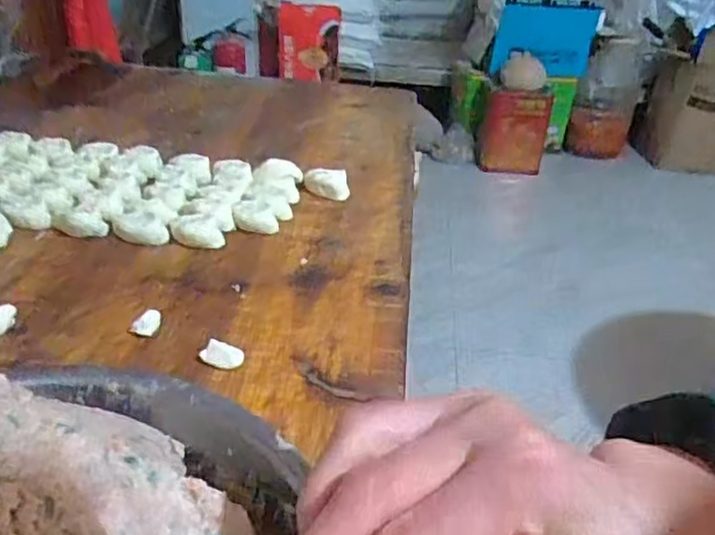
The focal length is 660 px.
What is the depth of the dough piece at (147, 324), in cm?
49.8
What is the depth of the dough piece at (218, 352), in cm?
47.2
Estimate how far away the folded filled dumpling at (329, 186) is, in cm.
71.1
